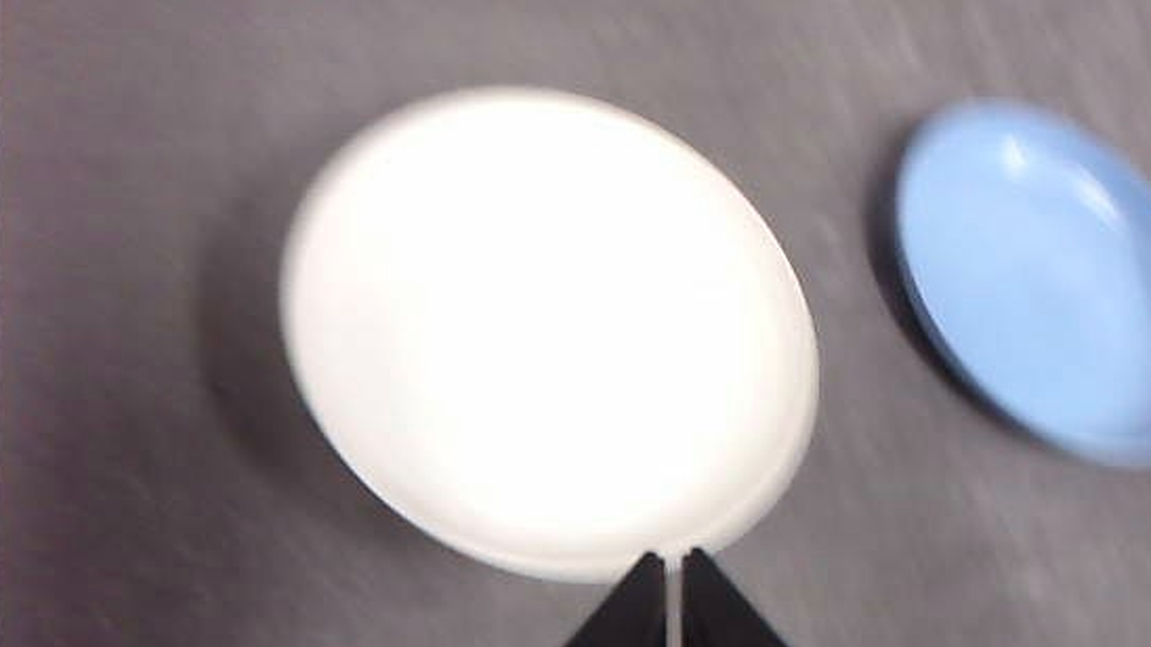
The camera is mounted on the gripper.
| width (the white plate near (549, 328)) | 208 millimetres |
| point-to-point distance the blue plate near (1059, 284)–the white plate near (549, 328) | 283 millimetres |
